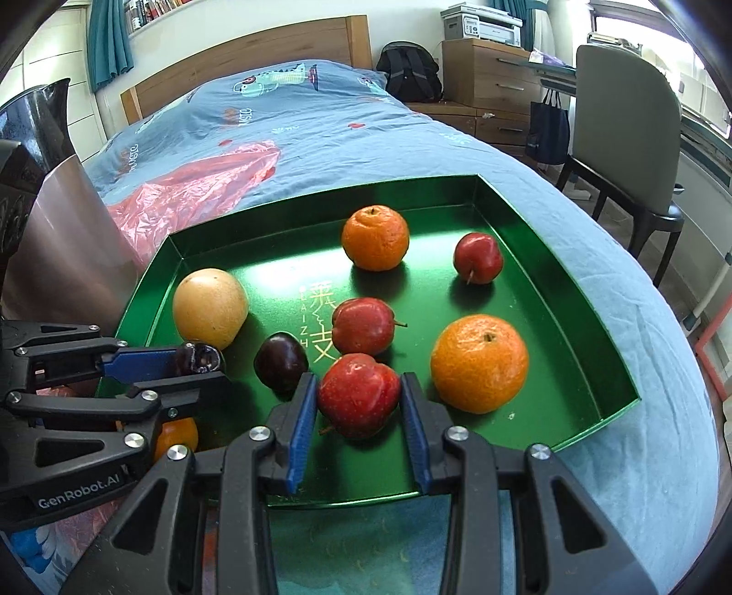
What's the z-distance of the spot at (213,430) from the camera? (in centimetres)
=> 12.6
Measure the straight-line distance from the spot at (559,407) to the spot at (459,416). (in centimetres)
=> 5.7
Report the depth value at the spot at (265,229). (in centimetres)
=> 23.3
Tell me whether the spot at (156,287) is closer to the camera than the spot at (405,361). Return a boolean.
=> False
Give me the depth of the spot at (548,197). (in centimetres)
=> 23.7
Are the camera and the spot at (459,416) less than 6.2 cm apart? Return a boolean.
=> False
